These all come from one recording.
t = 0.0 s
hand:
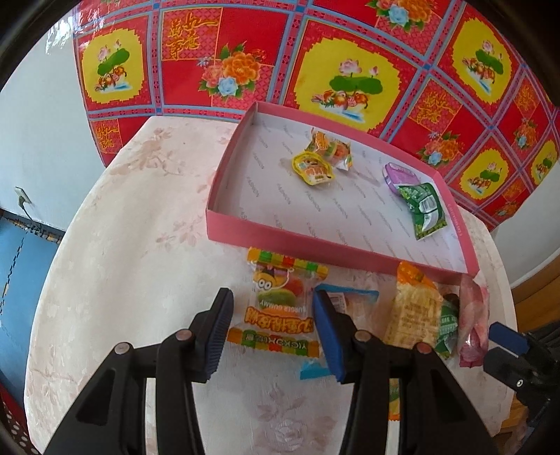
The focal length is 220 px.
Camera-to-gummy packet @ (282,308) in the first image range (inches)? Maybe 4 inches.
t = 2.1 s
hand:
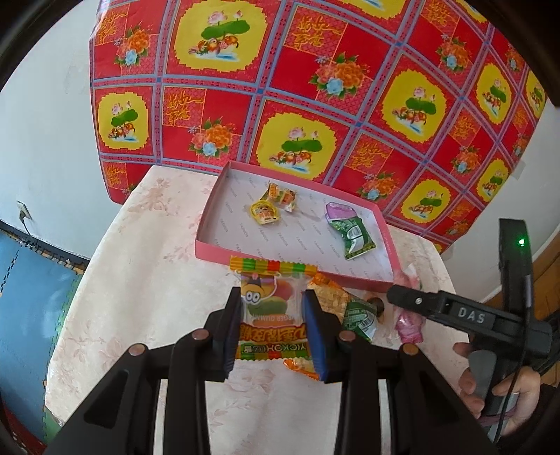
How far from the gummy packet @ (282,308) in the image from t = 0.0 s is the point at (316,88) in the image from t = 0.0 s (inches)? 9 inches
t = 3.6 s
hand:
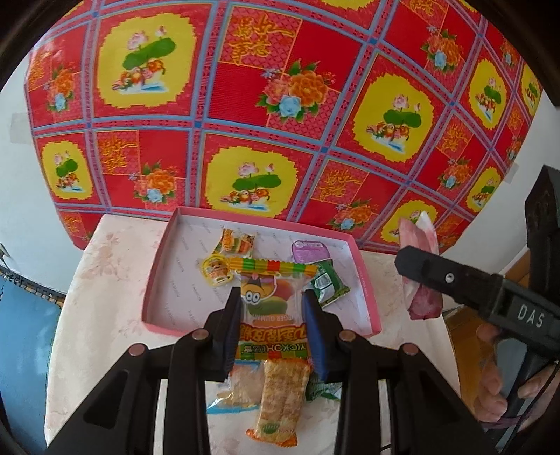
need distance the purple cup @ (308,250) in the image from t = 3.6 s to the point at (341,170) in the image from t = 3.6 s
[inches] Straight line: 5 inches.
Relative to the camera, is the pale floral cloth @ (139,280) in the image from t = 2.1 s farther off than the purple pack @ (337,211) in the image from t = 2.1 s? No
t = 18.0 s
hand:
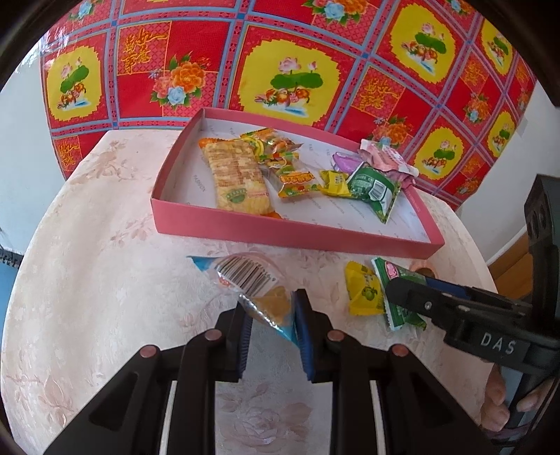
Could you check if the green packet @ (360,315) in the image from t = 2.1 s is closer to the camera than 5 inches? No
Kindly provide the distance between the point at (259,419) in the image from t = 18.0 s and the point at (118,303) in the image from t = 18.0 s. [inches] Roughly 4 inches in a straight line.
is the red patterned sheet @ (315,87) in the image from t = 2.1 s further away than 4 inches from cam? Yes
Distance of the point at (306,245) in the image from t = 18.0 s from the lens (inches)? The camera is 6 inches from the point at (306,245) in the image from t = 18.0 s.
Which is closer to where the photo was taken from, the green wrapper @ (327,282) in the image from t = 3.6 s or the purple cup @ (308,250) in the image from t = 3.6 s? The green wrapper is the nearer one.
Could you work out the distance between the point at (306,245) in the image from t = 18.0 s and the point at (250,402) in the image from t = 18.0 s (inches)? About 4 inches, straight-line.
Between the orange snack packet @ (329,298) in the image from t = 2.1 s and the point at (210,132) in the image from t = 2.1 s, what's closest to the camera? It's the orange snack packet @ (329,298) in the image from t = 2.1 s.
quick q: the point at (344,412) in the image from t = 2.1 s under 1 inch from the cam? No
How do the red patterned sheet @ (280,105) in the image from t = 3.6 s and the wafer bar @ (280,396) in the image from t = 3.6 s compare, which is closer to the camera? The wafer bar is the nearer one.
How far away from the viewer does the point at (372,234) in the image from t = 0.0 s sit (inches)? The point at (372,234) in the image from t = 0.0 s sits about 7 inches away.
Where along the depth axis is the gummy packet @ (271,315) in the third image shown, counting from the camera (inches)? I'd say 4 inches.
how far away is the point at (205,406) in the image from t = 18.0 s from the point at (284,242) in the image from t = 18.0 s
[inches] About 5 inches.
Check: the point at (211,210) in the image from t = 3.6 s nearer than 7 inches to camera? No
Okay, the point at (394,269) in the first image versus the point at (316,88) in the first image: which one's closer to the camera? Going with the point at (394,269) in the first image.
